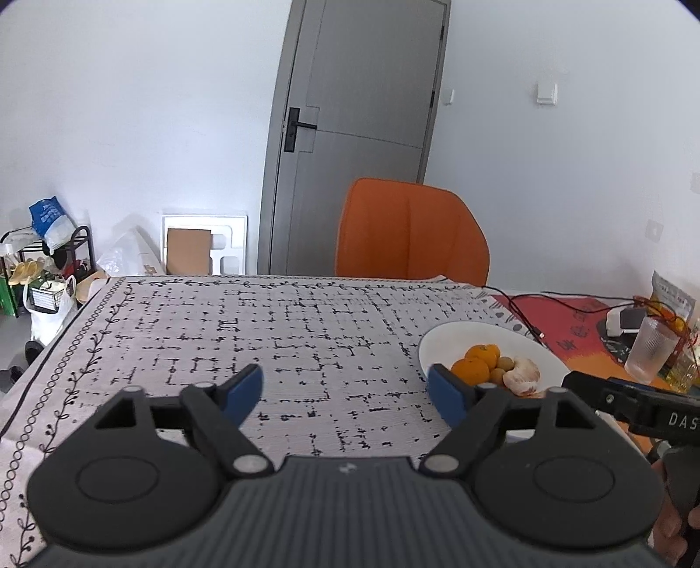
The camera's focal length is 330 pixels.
### how far away is the surface at 169,110 from the camera in this shot
[A] 0.7 metres [B] 1.2 metres
B

### Is the surface at 267,213 nearer to the camera than the surface at 182,344, or the other way round?
[A] the surface at 267,213 [B] the surface at 182,344
B

### Quick one: depth of the surface at 313,223?
[A] 1.7 metres [B] 7.5 metres [C] 3.6 metres
A

### Check which of the surface at 79,372 and the surface at 494,29 is farther from the camera.
[A] the surface at 79,372 [B] the surface at 494,29
B

